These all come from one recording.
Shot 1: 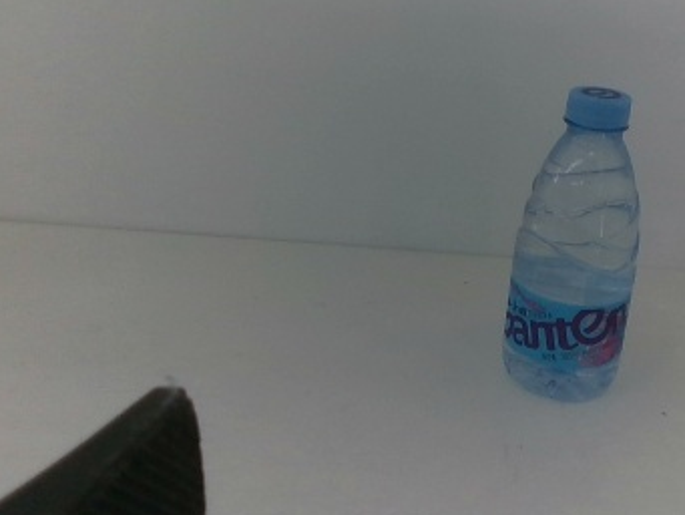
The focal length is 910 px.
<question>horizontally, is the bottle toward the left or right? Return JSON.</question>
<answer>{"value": "right"}</answer>
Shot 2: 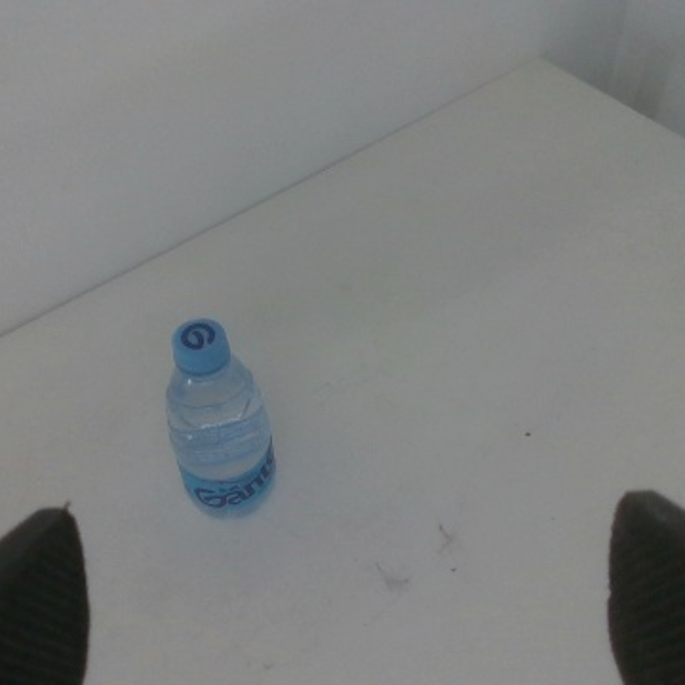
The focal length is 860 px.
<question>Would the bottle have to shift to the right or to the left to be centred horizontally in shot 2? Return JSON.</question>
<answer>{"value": "right"}</answer>
